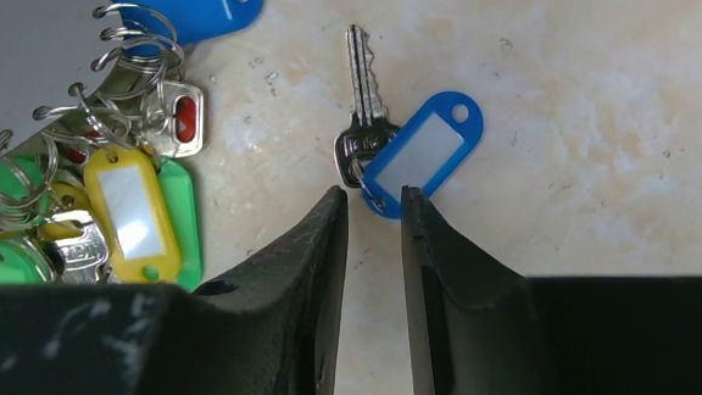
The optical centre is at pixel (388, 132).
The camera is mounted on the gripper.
1. What are the components, in inches, of the vector that starts at the fingertips and ends at the key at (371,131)? Use camera axes x right, y forward, z up.
-0.1, 0.4, 0.8
